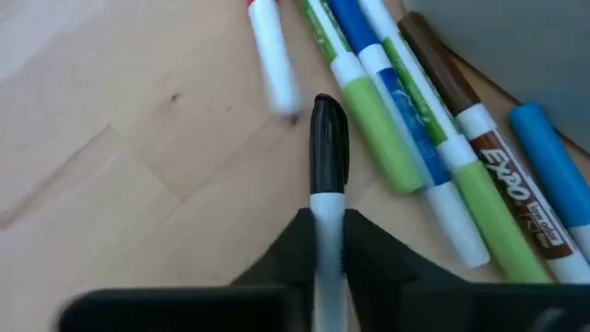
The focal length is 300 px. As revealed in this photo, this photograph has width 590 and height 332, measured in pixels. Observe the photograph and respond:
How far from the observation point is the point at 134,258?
8.4cm

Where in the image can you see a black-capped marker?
(328, 175)

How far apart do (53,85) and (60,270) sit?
2.17 inches

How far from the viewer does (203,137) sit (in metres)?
0.088

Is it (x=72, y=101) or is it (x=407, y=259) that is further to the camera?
(x=72, y=101)

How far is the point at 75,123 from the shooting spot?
89 mm

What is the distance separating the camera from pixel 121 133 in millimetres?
89

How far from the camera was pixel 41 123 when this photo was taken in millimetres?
88

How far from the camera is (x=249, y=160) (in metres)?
0.088

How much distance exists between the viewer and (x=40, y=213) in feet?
0.280

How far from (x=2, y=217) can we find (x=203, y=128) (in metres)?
0.062

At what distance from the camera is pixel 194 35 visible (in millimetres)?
92

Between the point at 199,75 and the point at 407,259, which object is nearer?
the point at 407,259

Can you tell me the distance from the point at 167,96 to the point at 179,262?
49mm

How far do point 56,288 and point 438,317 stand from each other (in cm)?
9.7

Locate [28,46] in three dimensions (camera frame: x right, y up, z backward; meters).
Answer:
(-0.083, 0.038, -0.091)

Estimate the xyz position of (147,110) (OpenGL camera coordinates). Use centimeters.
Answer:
(-4.5, 1.8, -8.9)
